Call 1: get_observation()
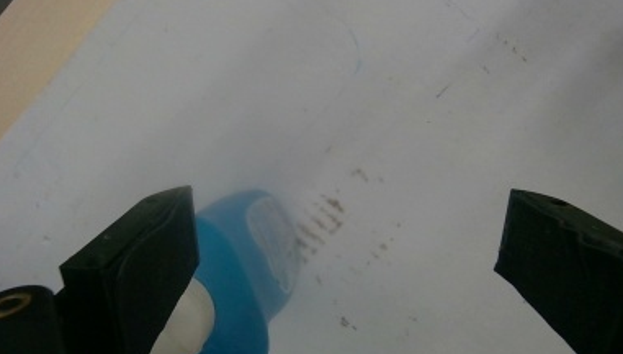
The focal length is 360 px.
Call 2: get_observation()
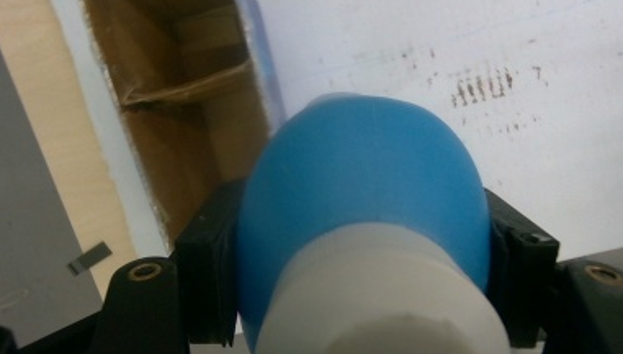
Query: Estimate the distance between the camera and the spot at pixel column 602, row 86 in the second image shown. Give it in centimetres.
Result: Close to 40.4 cm.
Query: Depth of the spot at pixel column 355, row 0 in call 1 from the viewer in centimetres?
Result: I'd estimate 29.7 cm.
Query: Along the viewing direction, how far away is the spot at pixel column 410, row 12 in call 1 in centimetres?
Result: 29.5 cm.
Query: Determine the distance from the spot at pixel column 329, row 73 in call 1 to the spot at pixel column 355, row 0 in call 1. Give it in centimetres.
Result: ~6.4 cm
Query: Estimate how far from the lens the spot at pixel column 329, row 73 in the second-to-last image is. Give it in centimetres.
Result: The depth is 30.1 cm.
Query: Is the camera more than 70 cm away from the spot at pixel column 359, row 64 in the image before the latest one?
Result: No.
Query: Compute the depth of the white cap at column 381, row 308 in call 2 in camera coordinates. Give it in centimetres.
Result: Roughly 5.2 cm.
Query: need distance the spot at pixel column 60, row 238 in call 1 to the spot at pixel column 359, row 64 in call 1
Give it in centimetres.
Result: About 31.0 cm apart.
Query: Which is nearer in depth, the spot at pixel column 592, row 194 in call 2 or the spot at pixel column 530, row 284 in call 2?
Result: The spot at pixel column 530, row 284 in call 2, it seems.
